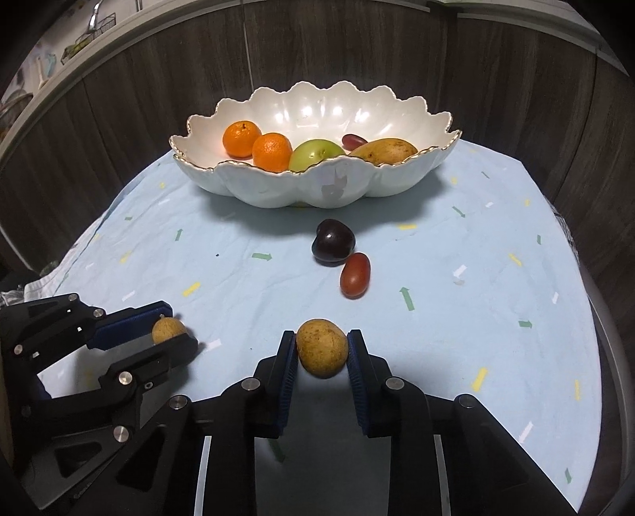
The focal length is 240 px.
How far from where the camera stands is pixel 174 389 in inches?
4.28

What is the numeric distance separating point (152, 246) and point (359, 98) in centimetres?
31.0

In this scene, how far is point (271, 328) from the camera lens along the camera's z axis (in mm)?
133

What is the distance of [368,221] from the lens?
0.603 ft

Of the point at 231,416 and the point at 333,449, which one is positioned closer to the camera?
the point at 231,416

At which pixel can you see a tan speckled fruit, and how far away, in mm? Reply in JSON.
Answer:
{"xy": [322, 353], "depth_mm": 102}

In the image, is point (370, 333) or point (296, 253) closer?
point (370, 333)

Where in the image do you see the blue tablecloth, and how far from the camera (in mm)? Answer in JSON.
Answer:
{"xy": [476, 278], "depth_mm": 145}

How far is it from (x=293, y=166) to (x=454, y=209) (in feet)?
0.468

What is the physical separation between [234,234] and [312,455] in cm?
16.1

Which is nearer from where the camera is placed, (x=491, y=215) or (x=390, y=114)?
(x=491, y=215)

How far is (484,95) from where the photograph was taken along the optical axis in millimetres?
298

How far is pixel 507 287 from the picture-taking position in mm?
137

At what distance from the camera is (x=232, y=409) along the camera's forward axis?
0.208ft

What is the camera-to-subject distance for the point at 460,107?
38.1 centimetres

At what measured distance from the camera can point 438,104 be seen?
0.448m

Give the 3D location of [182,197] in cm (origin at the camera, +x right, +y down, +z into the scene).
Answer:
(-14.7, -7.9, 22.0)

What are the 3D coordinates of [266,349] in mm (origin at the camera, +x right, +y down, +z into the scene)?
(-30, 41, 126)

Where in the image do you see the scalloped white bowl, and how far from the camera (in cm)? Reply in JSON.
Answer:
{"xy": [317, 186], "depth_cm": 13.6}

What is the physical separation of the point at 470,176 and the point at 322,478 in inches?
11.99
